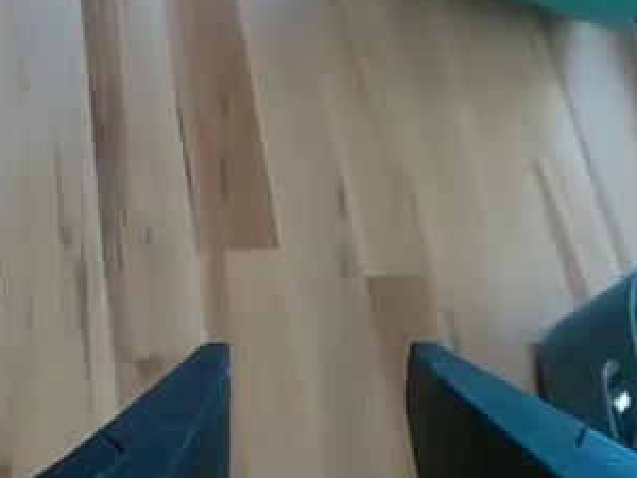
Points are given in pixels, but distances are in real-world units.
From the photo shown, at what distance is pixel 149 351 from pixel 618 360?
214 mm

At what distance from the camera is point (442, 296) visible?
1.242ft

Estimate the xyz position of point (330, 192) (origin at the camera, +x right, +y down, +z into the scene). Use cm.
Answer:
(0.5, -2.5, 37.3)

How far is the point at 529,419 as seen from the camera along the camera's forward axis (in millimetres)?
79

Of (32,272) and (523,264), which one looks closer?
(32,272)

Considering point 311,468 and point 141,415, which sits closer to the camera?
point 141,415

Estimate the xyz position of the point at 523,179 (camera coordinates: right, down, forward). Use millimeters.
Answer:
(124, -36, 433)

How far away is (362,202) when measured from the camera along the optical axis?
0.379 m

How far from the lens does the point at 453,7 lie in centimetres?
46.4

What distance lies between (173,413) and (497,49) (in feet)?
1.435

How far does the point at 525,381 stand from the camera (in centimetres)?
38.0

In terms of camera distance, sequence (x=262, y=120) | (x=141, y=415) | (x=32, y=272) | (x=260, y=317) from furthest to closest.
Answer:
(x=262, y=120) > (x=260, y=317) > (x=32, y=272) > (x=141, y=415)

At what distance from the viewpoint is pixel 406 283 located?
37.2cm

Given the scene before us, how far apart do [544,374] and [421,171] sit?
0.131 m

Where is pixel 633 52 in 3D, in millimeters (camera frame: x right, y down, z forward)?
(229, -137, 524)

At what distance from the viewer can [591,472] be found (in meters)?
0.066

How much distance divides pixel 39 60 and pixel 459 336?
0.258 meters

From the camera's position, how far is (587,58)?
1.643ft

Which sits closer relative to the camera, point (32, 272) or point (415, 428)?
point (415, 428)

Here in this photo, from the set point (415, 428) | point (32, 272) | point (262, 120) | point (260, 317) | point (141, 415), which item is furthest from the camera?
point (262, 120)

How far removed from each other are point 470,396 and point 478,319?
30.6cm

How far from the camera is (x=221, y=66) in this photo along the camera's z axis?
1.225 feet

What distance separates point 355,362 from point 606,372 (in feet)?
0.388
